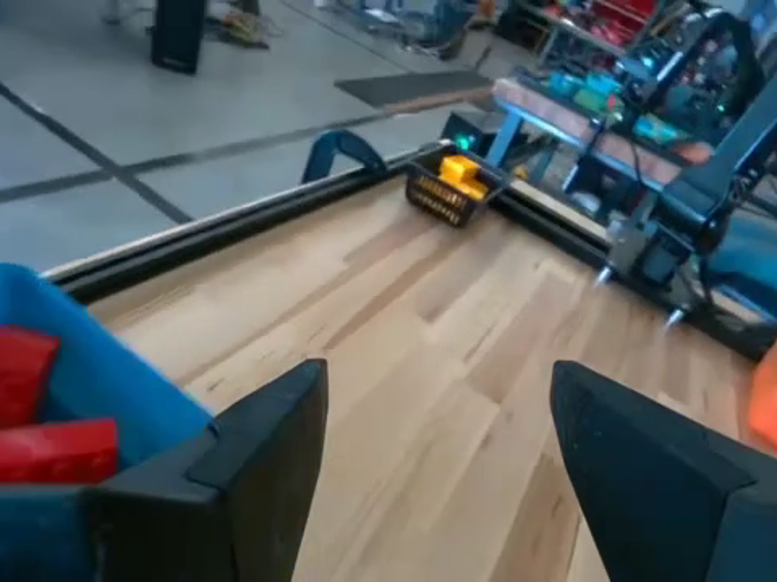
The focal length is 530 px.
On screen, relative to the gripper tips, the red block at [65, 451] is lower.
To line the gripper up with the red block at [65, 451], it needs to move 17 centimetres left.
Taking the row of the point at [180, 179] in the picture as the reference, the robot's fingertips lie below it.
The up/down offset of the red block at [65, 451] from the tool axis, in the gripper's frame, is 10 centimetres down.
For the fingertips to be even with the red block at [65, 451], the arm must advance 11 centimetres.
